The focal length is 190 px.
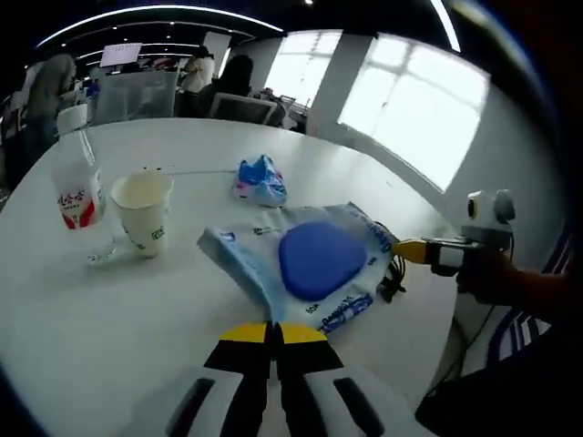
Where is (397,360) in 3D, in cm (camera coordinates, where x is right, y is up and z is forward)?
(15.9, -17.7, 18.5)

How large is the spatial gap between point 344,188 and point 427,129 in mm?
2170

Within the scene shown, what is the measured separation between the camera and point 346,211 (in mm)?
239

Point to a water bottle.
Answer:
[77,191]

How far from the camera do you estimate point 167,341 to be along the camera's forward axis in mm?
141

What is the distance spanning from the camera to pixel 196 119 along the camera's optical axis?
29.14 inches

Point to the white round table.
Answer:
(109, 346)

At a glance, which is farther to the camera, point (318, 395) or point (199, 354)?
point (199, 354)

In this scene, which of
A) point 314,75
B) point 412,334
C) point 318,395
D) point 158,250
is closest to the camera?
point 318,395

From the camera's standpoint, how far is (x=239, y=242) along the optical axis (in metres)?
0.14

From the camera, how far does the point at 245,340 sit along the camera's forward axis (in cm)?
8.5

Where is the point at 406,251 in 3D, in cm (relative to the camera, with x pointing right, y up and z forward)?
(14.5, -2.3, 19.0)

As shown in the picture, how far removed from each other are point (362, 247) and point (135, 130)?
0.82 m

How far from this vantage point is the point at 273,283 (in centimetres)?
13.5

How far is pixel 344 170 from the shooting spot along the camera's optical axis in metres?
0.71

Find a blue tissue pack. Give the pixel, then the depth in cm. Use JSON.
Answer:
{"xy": [260, 181], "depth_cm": 34.9}

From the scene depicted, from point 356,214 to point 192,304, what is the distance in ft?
0.74

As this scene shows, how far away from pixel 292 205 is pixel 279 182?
0.175 ft

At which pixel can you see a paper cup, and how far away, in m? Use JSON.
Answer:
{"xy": [141, 209], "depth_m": 0.147}

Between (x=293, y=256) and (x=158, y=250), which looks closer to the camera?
(x=293, y=256)

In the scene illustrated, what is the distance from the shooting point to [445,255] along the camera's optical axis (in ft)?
0.51
